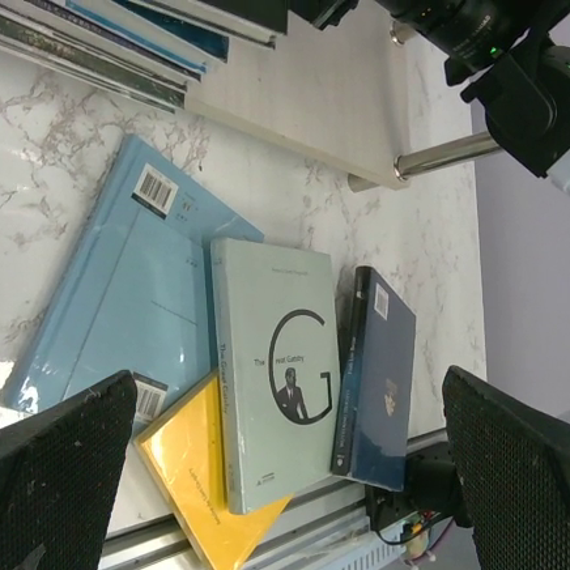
Do we move right or left to line up with the light blue book @ column 132, row 300?
Left.
What is the depth gap between the gripper fingertips and the navy book @ column 373, row 415, along the approach direction only?
7.0 in.
Given the gripper's current pointing direction, how far ahead of the fingertips is the light blue book @ column 132, row 300?
6.6 in.
left shift needed to align gripper with the navy book @ column 373, row 415?
No.
